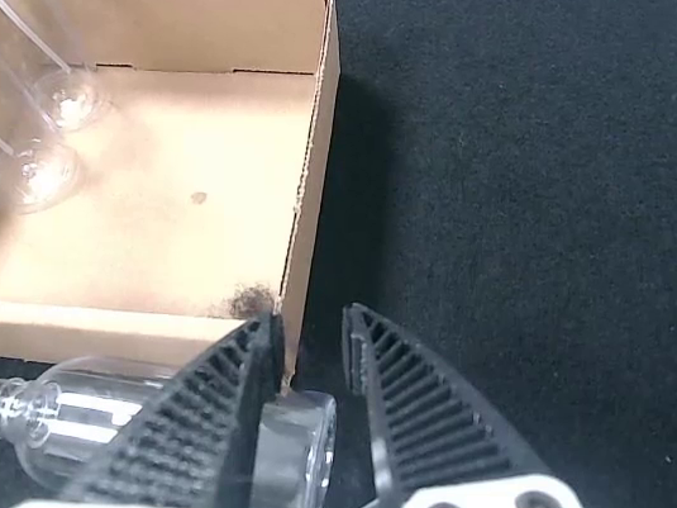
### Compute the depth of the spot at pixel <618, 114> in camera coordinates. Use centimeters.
24.3 cm

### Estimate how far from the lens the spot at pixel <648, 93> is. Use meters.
0.246 m

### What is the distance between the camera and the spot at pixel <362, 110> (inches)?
10.0 in

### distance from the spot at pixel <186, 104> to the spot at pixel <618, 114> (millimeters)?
188 mm

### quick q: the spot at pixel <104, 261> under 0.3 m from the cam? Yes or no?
Yes

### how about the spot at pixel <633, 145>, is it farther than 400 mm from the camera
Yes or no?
No

